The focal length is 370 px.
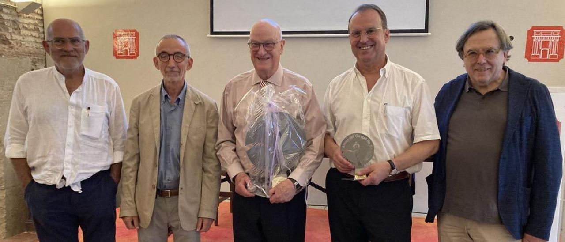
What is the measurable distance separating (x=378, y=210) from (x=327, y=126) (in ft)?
1.68

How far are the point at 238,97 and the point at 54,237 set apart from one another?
1.32 meters

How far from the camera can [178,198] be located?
2031 mm

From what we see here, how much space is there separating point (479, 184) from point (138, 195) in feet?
5.84

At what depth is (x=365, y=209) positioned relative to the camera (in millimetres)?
1840

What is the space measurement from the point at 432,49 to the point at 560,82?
1.37 meters

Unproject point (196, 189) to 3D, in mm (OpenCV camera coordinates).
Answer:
(-477, 381, 2041)

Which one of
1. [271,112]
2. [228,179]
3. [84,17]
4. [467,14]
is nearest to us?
[271,112]

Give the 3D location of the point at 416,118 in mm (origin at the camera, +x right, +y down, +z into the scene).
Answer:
(678, -12, 1854)

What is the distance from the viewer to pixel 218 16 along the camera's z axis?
4.44m

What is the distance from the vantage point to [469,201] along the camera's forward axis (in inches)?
71.2

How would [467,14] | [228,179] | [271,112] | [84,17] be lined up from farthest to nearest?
[84,17], [467,14], [228,179], [271,112]

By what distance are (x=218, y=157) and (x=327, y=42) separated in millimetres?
2653

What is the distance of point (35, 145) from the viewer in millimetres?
2072

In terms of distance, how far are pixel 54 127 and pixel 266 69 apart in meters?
1.24

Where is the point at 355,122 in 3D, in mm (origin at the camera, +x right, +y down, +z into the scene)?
(373, 10, 1890)

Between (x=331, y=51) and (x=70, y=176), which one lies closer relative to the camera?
(x=70, y=176)

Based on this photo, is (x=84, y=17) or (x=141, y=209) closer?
(x=141, y=209)

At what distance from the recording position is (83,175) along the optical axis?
2.06 meters

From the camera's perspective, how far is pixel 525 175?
5.82ft

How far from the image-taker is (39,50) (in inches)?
173

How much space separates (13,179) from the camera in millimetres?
3906

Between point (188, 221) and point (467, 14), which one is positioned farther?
point (467, 14)
